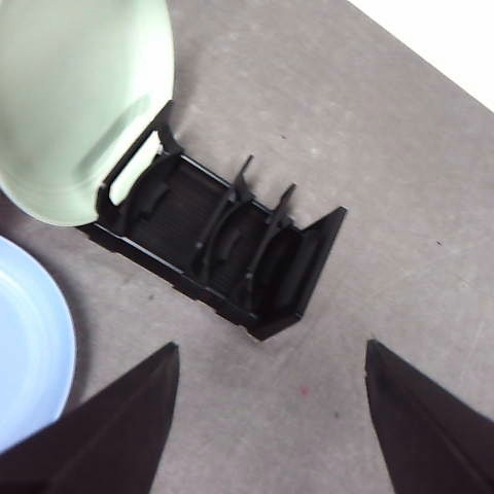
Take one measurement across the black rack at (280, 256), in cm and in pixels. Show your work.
Actual size: about 17.4 cm
Opposite edges: (117, 161), (316, 280)
Size in the image = sqrt((316 - 117)^2 + (280 - 161)^2) = 232 px
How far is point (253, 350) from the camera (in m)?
0.41
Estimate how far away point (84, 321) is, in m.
0.36
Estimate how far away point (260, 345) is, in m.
0.41
